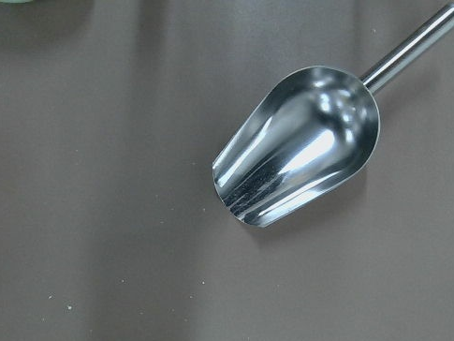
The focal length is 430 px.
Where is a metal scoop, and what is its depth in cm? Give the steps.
Pixel: (309, 136)
Edge pixels: (304, 68), (377, 141)
Apparent size = sqrt((377 - 304)^2 + (141 - 68)^2) = 103 px
True size ≈ 8.1 cm
Depth = focal length * true size / apparent size = 430 * 8.1 / 103 = 33.8 cm
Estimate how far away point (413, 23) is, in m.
0.390
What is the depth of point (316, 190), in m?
0.349
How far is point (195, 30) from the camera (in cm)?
39.2
